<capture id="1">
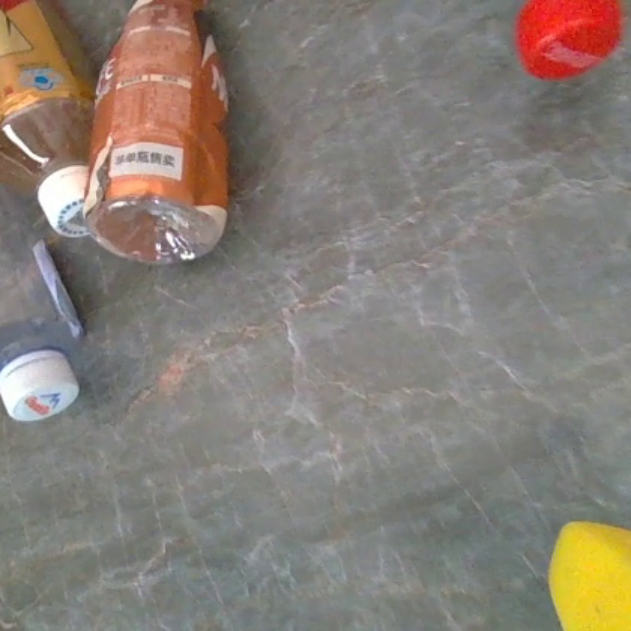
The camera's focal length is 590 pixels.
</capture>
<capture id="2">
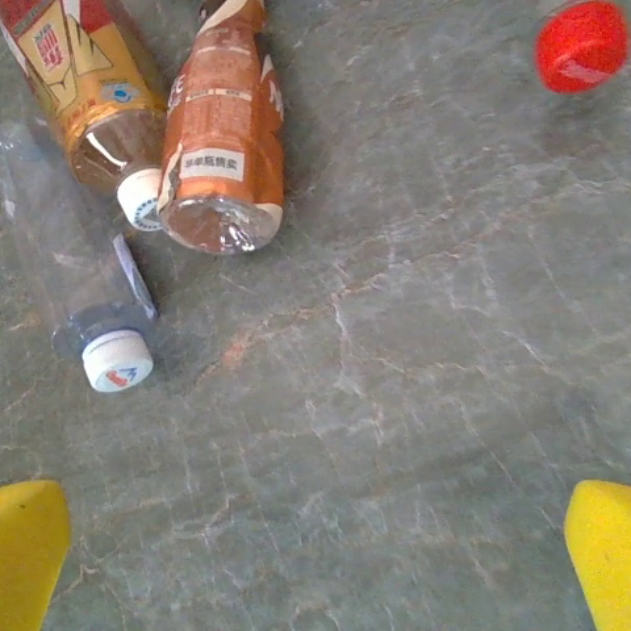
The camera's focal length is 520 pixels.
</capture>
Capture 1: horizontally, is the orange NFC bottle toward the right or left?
left
